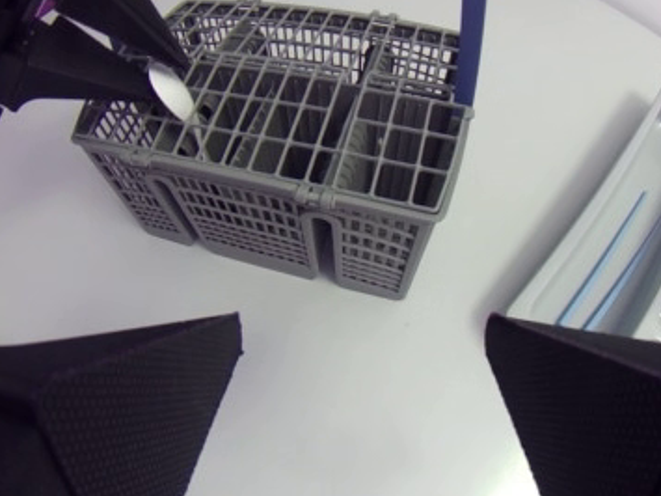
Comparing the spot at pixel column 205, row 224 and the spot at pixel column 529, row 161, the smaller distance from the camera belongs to the spot at pixel column 205, row 224.
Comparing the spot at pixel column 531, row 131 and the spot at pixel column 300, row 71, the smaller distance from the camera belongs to the spot at pixel column 300, row 71.
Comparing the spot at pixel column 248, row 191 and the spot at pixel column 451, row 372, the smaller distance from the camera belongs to the spot at pixel column 248, row 191.
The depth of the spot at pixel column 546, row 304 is 27.9 cm.
